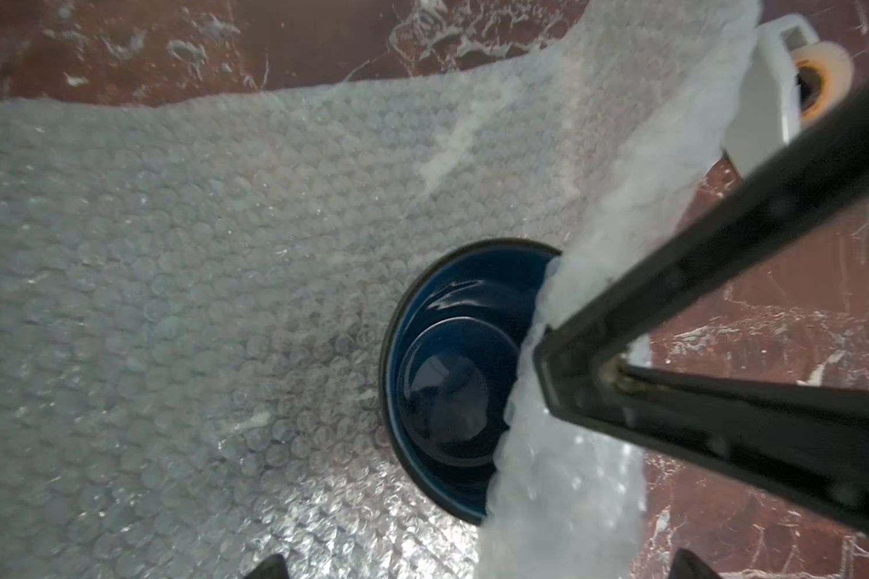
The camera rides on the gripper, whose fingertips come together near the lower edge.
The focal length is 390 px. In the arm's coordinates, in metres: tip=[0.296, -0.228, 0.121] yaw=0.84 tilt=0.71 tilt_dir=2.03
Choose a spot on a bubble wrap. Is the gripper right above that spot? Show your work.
Bubble wrap: pixel (172, 262)
Going straight down, the gripper lands at: (412, 493)
Gap right in the picture ≈ -0.113 m
Gap up in the picture ≈ 0.100 m
Picture right, in the arm's axes = (cos(yaw), sin(yaw)) = (cos(0.84), sin(0.84)) = (0.667, 0.745)
Picture up, in the arm's axes = (-sin(yaw), cos(yaw)) = (-0.745, 0.667)
Move = gap right × picture right + gap up × picture up = -0.113 × (0.667, 0.745) + 0.100 × (-0.745, 0.667) = (-0.150, -0.017) m
New position = tip + move = (0.296, -0.228) + (-0.150, -0.017) = (0.146, -0.245) m
Length of the move = √((-0.150)² + (-0.017)²) = 0.151 m
Lined up (within 0.02 m)? 0.151 ≥ 0.02, so no
